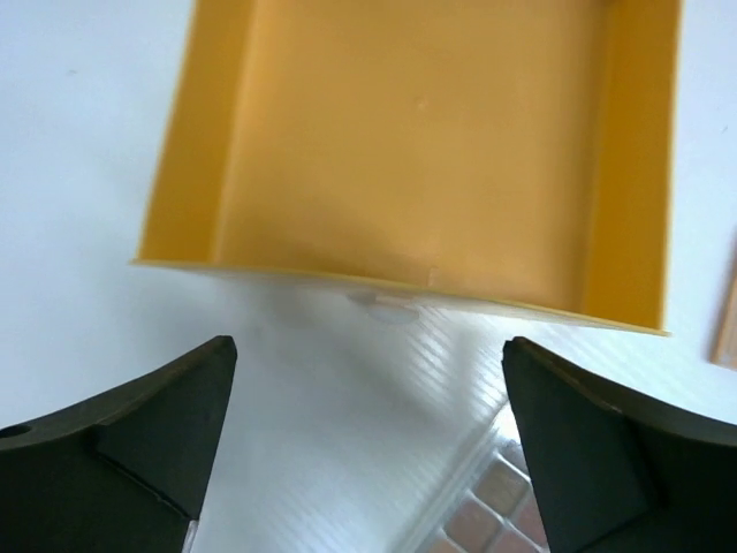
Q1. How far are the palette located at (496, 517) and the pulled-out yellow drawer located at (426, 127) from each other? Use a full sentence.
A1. The palette located at (496, 517) and the pulled-out yellow drawer located at (426, 127) are 0.18 metres apart.

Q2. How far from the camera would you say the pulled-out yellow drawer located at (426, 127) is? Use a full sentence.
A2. The camera is separated from the pulled-out yellow drawer located at (426, 127) by 0.22 metres.

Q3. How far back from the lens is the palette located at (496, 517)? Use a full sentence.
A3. The palette located at (496, 517) appears at a camera distance of 0.20 metres.

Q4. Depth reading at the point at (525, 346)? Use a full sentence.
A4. The scene depth at the point at (525, 346) is 0.13 metres.

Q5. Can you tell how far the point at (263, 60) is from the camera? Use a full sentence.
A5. The depth of the point at (263, 60) is 0.23 metres.

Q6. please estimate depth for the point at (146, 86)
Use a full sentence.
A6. From the lens, the point at (146, 86) is about 0.23 metres away.

